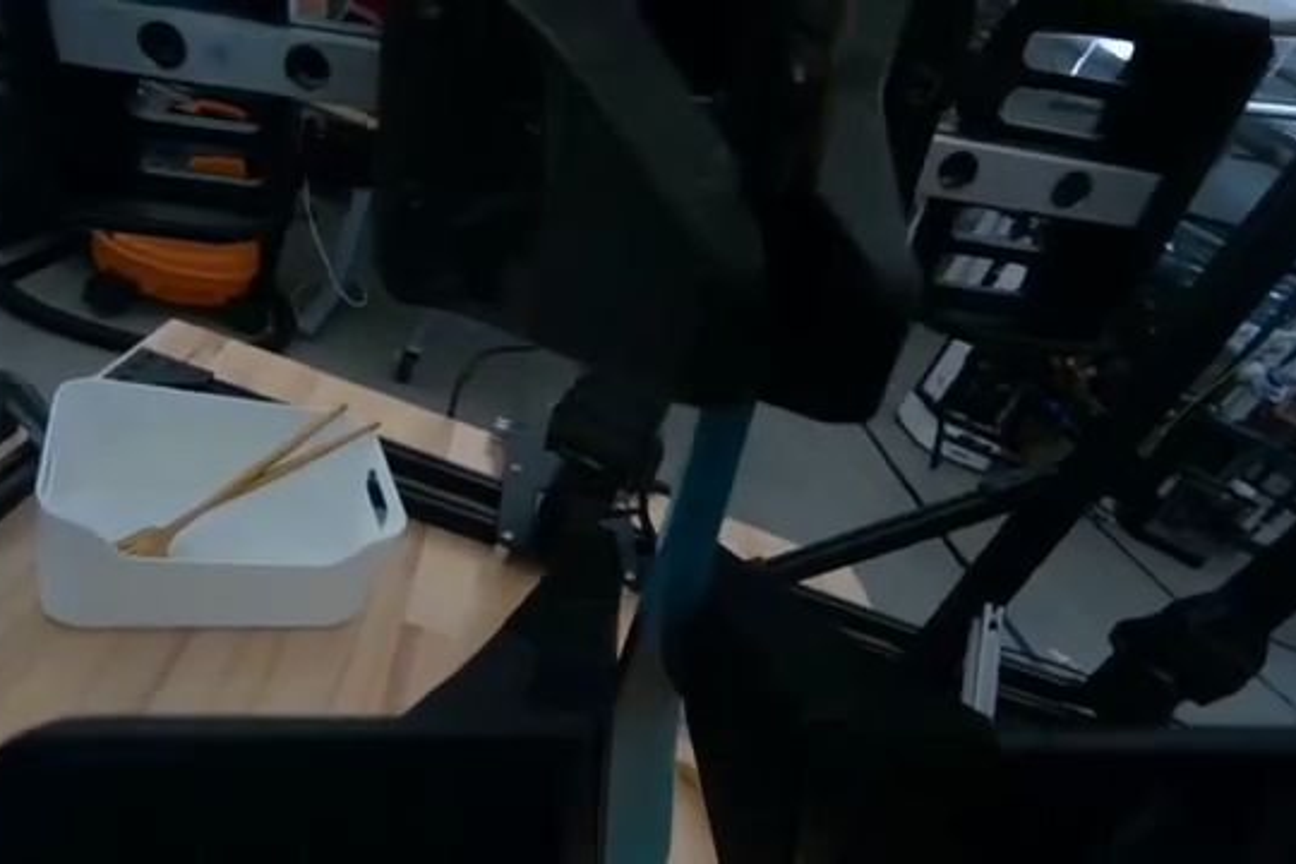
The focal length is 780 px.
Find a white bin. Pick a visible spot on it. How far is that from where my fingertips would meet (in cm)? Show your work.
Where the fingertips would meet: pixel (655, 575), depth ~ 11.0 cm
White bin: pixel (272, 565), depth ~ 44.2 cm
Ahead = object depth - fingertip depth = 44.2 - 11.0 = 33.2 cm
Right of the fingertips ~ -18.7 cm
Down from the fingertips ~ 5.3 cm
Total distance = sqrt(ahead**2 + right**2 + down**2) = sqrt(33.2**2 + (-18.7)**2 + 5.3**2) = 38.5 cm
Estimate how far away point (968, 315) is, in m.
0.143
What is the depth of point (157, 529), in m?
0.477
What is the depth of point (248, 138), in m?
0.130
